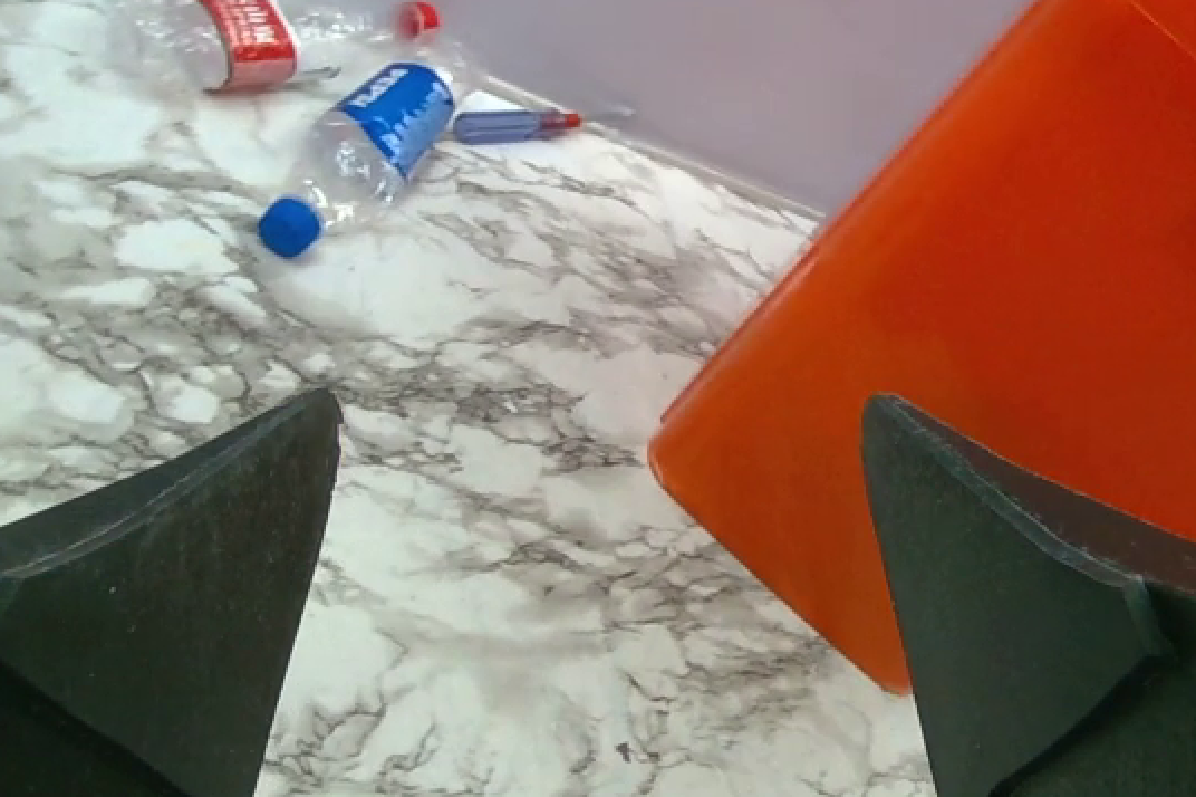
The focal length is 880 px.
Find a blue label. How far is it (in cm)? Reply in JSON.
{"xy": [400, 103], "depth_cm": 56.3}
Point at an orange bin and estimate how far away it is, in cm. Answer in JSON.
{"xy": [1090, 269], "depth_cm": 35.9}
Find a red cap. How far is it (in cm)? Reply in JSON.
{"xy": [420, 18], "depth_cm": 65.6}
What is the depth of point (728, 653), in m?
0.492
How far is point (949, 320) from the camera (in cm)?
40.3
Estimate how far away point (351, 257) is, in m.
0.527
